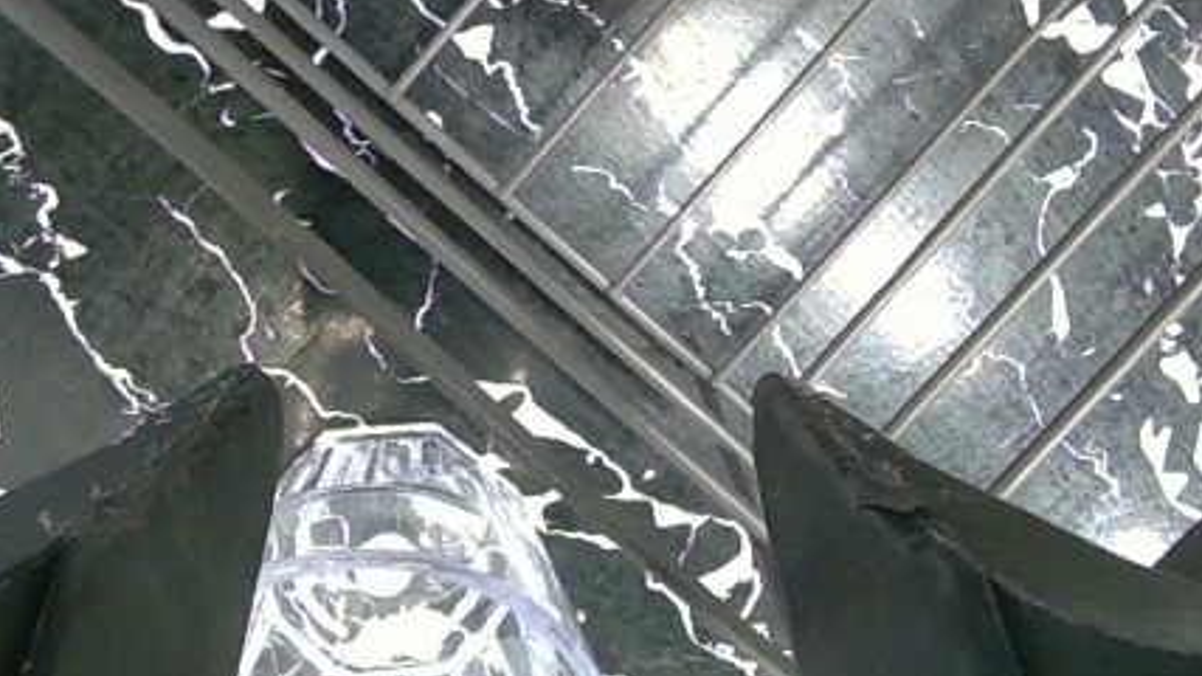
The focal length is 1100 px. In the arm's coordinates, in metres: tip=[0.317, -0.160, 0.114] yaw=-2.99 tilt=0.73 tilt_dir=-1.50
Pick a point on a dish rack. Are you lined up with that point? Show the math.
Dish rack: at (674, 370)
Going straight down, the gripper lands at: (492, 277)
Error right in the image ~ 0.043 m
Error up in the image ~ -0.022 m
Image right, in the arm's axes = (cos(yaw), sin(yaw)) = (cos(-2.99), sin(-2.99)) = (-0.989, -0.151)
Image up, in the arm's axes = (-sin(yaw), cos(yaw)) = (0.151, -0.989)
Move = error right * image right + error up * image up = 0.043 * (-0.989, -0.151) + (-0.022) * (0.151, -0.989) = (-0.046, 0.015) m
Target = tip + move = (0.317, -0.160) + (-0.046, 0.015) = (0.271, -0.145) m
Length of the move = sqrt((-0.046)**2 + 0.015**2) = 0.048 m
Lined up (within 0.02 m)? 0.048 >= 0.02, so no
